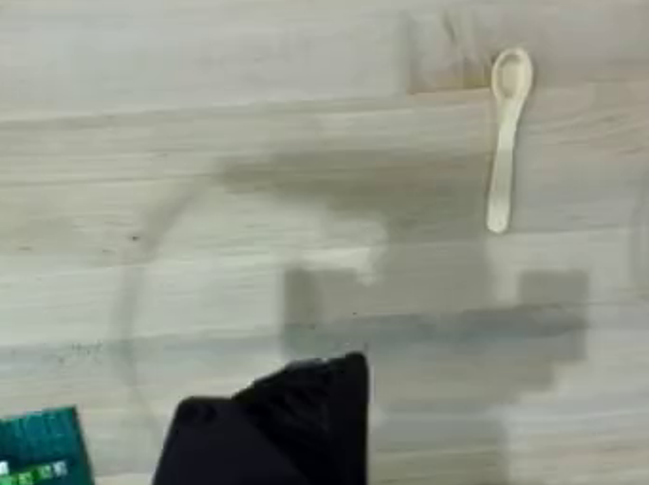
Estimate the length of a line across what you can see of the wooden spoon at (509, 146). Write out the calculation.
Actual size ≈ 11.0 cm
Edge pixels: (507, 230), (513, 48)
Size in the image = √((513 - 507)² + (230 - 48)²) = 182 px
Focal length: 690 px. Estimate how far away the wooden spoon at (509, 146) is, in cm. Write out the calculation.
Depth = focal length · actual size / size in the image = 690 · 11.0 / 182 = 41.7 cm
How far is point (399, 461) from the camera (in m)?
0.460
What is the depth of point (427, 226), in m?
0.436
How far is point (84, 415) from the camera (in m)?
0.448
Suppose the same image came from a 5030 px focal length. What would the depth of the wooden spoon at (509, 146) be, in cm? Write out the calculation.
Depth = focal length · actual size / size in the image = 5030 · 11.0 / 182 = 304.0 cm
